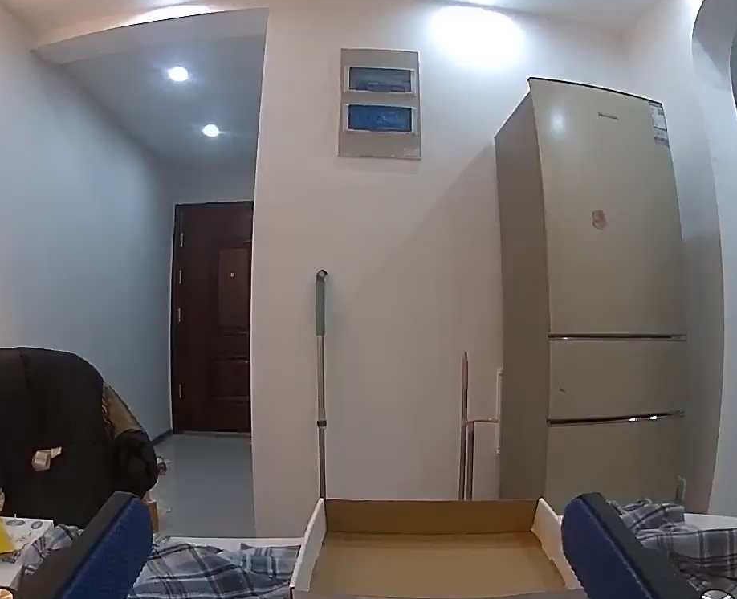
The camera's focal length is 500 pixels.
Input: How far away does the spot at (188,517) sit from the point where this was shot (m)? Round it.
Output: 2.25 metres or so.
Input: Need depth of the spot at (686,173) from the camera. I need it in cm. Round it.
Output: About 167 centimetres from the camera.
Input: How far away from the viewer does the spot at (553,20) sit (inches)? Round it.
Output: Around 78 inches.
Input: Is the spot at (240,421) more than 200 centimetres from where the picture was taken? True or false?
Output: true
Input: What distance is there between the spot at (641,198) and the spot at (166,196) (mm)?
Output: Roughly 3973 millimetres.
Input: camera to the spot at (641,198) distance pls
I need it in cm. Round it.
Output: About 139 centimetres from the camera.
